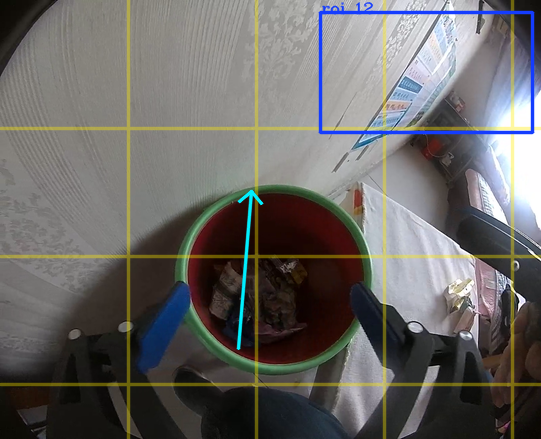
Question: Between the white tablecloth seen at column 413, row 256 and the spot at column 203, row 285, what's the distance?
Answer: 39.0 centimetres.

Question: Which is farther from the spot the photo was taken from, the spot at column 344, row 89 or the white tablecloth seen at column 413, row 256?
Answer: The white tablecloth seen at column 413, row 256.

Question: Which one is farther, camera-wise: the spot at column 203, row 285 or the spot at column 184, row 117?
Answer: The spot at column 203, row 285.

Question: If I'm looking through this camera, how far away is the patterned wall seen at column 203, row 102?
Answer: 14.2 centimetres.

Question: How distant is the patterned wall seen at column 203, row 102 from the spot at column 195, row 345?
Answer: 64.1 centimetres.

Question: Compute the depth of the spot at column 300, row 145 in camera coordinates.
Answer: 32.4 centimetres.

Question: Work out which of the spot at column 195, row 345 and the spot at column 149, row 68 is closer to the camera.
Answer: The spot at column 149, row 68.

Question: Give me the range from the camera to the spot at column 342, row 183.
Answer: 89.8 centimetres.

